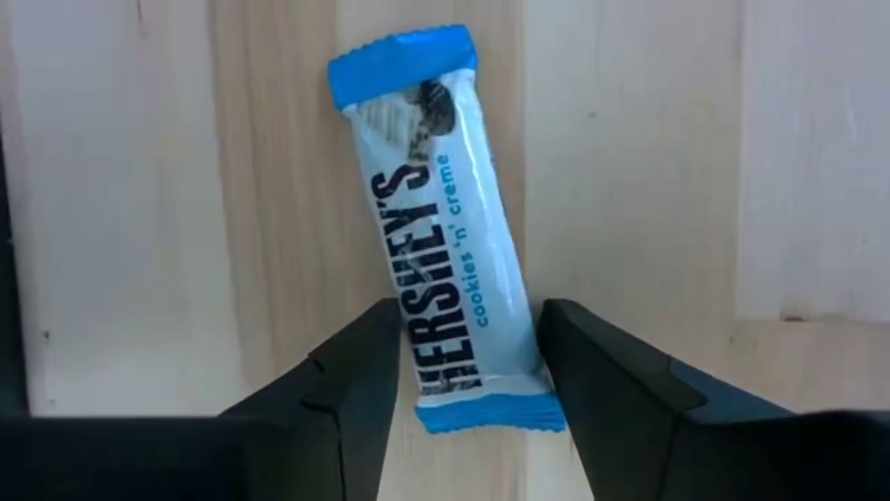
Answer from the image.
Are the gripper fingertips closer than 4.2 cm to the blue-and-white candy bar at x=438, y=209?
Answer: Yes
